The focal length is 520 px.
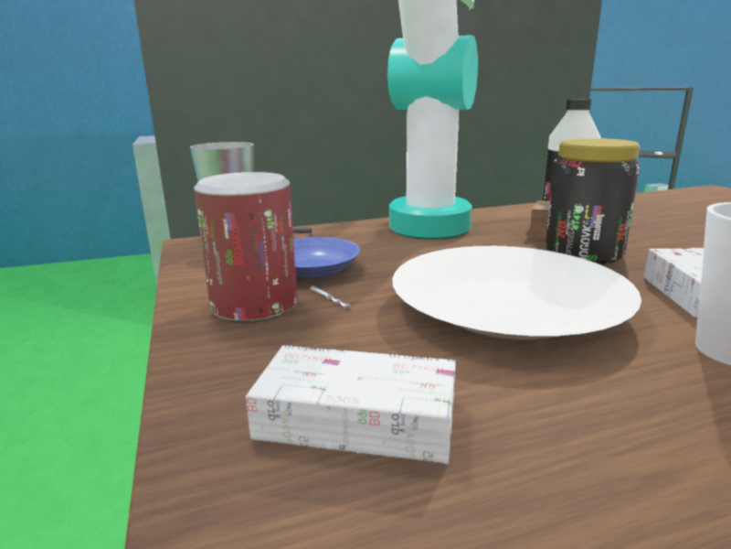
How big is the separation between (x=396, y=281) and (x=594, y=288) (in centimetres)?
16.9

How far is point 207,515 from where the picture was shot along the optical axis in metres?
0.233

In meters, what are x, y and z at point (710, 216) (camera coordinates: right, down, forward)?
(0.224, -0.038, 0.337)

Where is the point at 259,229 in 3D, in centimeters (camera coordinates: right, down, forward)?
(-8.0, -3.4, 39.1)

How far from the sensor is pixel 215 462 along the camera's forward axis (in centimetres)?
26.6

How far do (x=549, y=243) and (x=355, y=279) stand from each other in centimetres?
21.7

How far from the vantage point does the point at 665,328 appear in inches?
15.63

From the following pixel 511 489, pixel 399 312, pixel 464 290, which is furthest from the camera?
pixel 464 290

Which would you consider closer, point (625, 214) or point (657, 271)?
point (657, 271)

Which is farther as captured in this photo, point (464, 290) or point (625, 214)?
point (625, 214)

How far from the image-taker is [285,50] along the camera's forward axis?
0.941m

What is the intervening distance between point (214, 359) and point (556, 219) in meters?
0.371

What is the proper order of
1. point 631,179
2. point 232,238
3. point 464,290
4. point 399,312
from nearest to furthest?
point 232,238 < point 399,312 < point 464,290 < point 631,179

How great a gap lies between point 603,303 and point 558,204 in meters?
0.153

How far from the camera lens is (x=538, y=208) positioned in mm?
622

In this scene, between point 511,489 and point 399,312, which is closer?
point 511,489

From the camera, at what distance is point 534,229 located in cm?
62.6

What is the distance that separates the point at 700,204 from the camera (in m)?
0.774

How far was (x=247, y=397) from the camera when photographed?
27.2 cm

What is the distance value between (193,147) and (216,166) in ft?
0.125

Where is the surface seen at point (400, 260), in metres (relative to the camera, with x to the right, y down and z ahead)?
(0.038, -0.015, 0.558)

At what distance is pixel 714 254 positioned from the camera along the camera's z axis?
337 mm

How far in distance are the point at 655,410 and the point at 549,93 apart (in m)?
0.992
